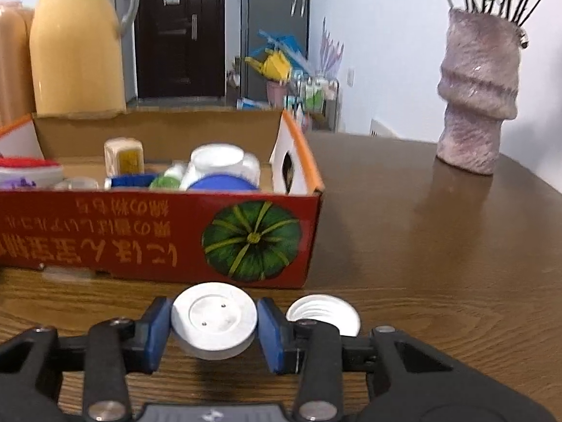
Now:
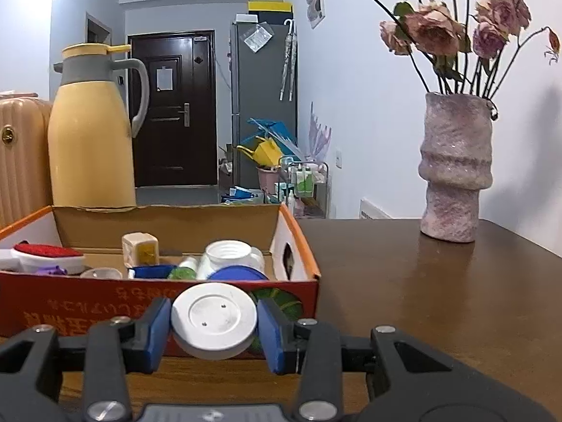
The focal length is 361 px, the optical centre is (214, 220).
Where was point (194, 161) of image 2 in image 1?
[202, 73]
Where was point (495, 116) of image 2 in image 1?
[524, 44]
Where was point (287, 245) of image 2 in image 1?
[287, 155]
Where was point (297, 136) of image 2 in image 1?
[308, 51]
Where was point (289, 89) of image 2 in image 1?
[301, 4]
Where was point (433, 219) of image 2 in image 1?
[451, 144]
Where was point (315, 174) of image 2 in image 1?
[325, 90]
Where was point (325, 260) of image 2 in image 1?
[331, 177]
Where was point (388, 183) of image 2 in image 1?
[401, 105]
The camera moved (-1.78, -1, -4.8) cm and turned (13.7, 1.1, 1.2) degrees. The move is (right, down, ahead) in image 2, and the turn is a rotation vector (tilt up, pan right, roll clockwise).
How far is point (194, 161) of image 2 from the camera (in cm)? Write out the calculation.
Same point in image 1: (202, 73)
Lens distortion: too large to triangulate
Estimated depth ~ 481.4 cm
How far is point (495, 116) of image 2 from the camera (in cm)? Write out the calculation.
Same point in image 1: (524, 44)
Lens distortion: too large to triangulate
Estimated depth ~ 43.0 cm
